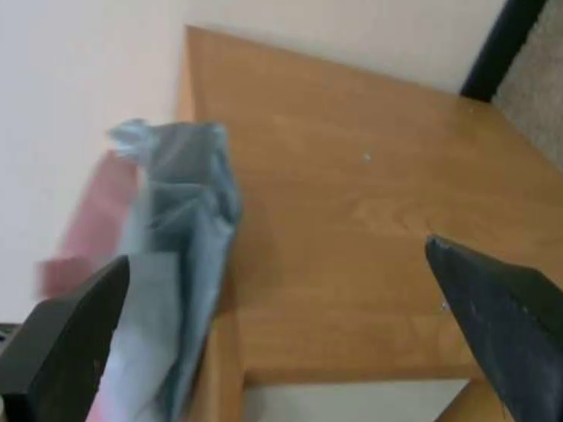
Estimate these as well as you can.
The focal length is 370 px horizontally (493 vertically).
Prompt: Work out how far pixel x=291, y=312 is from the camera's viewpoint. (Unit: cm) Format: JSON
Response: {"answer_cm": 21.6}

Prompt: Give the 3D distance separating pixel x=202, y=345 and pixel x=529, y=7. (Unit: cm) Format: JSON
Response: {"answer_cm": 54.9}

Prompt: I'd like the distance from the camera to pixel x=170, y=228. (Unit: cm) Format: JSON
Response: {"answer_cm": 19.4}

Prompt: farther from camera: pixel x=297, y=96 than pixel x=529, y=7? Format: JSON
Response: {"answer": false}

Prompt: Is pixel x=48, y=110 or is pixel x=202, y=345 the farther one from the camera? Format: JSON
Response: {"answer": "pixel x=48, y=110"}

